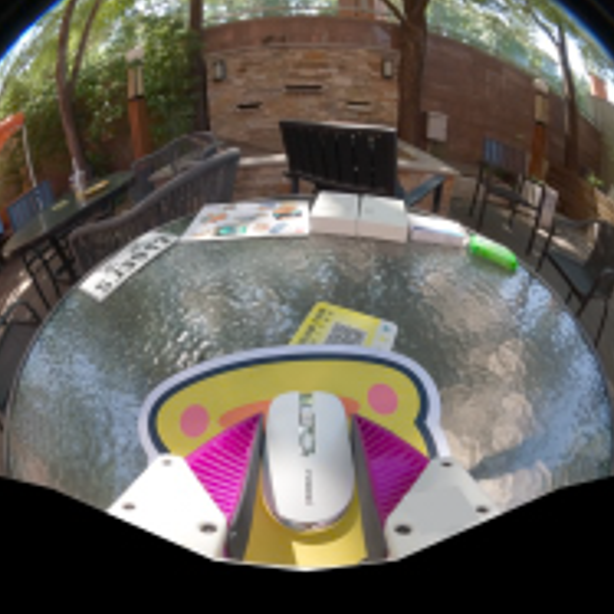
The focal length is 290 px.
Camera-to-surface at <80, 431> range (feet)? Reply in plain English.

Around 0.6 ft.

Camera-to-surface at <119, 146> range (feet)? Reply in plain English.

Around 9.1 ft.

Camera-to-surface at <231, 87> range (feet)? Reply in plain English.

Around 9.5 ft.

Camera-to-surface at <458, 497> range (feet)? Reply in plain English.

Around 0.2 ft.

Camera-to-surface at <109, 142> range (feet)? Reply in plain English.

Around 8.9 ft.

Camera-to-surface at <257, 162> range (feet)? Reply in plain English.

Around 6.7 ft.

